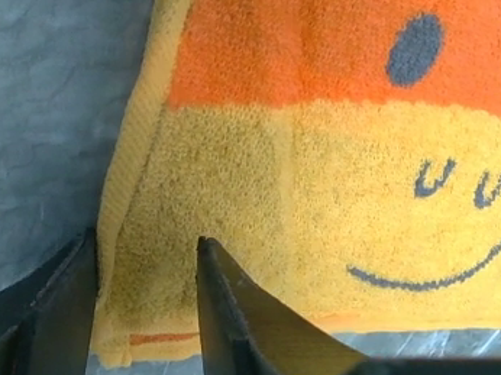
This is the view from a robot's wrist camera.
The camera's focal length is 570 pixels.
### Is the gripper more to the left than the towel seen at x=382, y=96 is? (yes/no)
Yes.

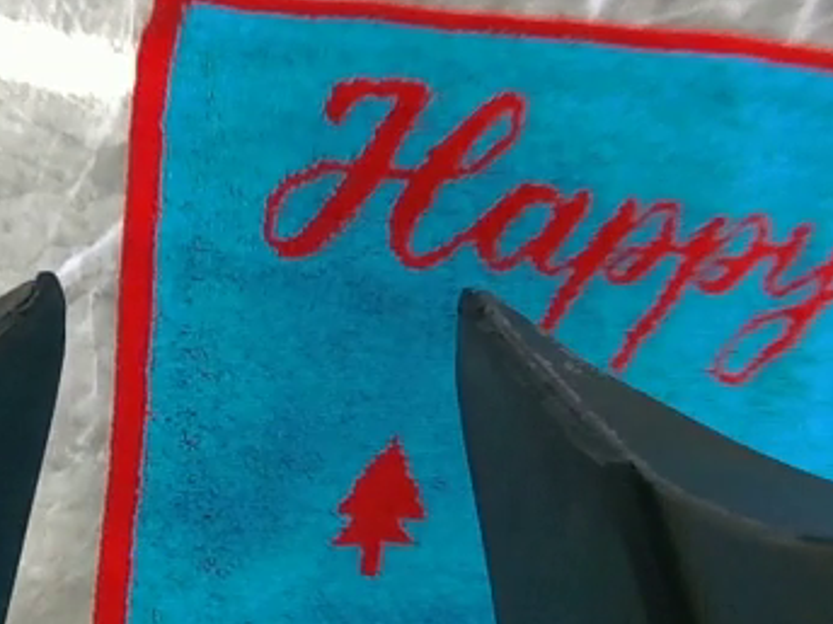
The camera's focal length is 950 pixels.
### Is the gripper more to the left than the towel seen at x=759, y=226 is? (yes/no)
Yes.

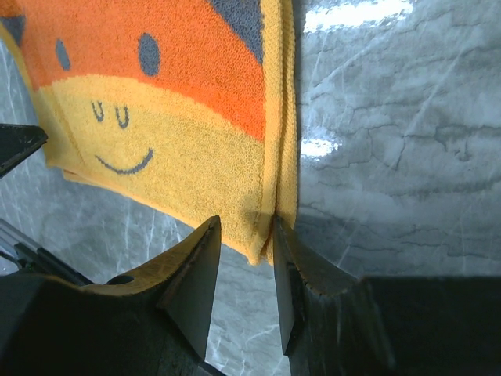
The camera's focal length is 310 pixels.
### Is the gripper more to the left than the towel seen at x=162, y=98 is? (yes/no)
No.

